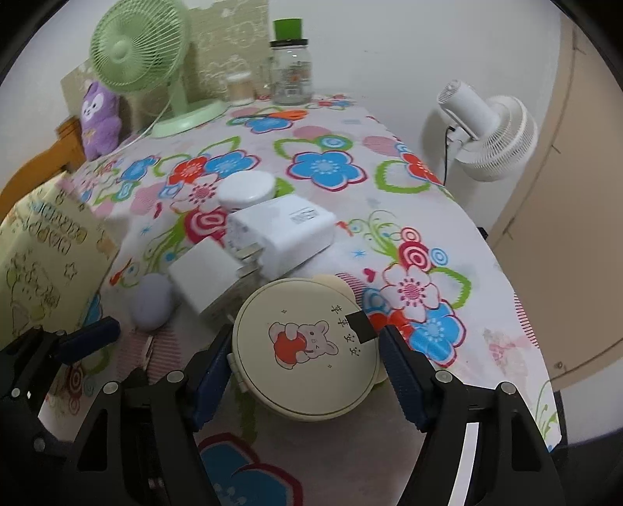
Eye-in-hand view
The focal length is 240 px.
When you look at this picture and think about how far things are from the camera, which would you say is nearer, the surface at (455,215) or the surface at (342,127)?

The surface at (455,215)

Compare the depth of the surface at (244,271) and the surface at (307,359). Which is farther?

The surface at (244,271)

The surface at (236,346) and the surface at (198,310): which of them is farther from the lens?

The surface at (198,310)

camera to the surface at (439,98) distance pls

Roughly 43.1 cm

Length of the straight line joining the surface at (244,271) and the surface at (439,98)?

Roughly 64.0 cm

